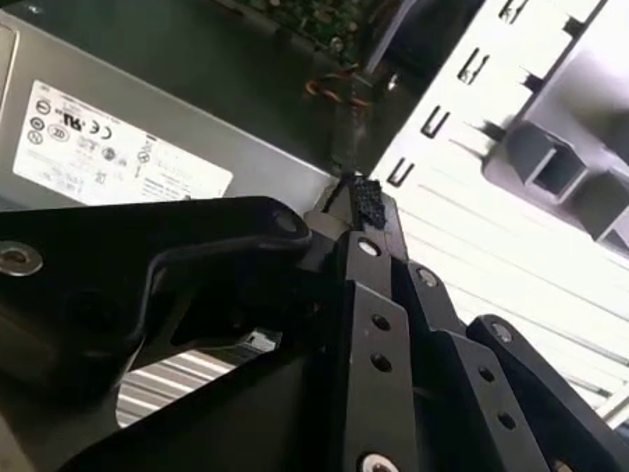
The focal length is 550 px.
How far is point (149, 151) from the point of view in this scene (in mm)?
216

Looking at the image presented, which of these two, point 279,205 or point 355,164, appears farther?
point 355,164

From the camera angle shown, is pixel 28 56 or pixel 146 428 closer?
pixel 146 428

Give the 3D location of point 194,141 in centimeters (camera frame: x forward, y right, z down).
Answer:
(21.2, -4.6, -3.6)

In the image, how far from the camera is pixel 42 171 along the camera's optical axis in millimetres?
224

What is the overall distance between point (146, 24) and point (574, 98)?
0.261m

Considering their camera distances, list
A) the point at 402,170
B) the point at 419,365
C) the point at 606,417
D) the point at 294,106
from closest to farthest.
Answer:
the point at 419,365 → the point at 402,170 → the point at 294,106 → the point at 606,417

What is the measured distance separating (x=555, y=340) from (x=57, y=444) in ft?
1.535

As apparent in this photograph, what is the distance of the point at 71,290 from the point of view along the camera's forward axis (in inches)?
2.83

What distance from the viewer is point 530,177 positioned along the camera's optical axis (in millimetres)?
335

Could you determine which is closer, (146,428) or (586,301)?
(146,428)

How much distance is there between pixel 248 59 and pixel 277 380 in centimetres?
22.7

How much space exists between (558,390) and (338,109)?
0.204 m

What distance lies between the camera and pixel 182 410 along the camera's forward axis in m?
0.069

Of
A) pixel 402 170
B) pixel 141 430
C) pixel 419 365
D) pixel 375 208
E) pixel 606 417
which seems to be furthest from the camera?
pixel 606 417

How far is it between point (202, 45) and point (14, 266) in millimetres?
212

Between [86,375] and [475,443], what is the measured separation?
52 mm

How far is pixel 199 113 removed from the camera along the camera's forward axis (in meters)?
0.207

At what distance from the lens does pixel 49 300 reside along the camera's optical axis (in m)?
0.069

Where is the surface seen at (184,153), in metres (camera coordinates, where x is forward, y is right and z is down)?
(0.216, -0.050, -0.032)

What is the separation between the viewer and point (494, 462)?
0.233 ft

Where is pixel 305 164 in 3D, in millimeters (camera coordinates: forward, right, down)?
(215, -3, -28)

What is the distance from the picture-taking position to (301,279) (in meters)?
0.111
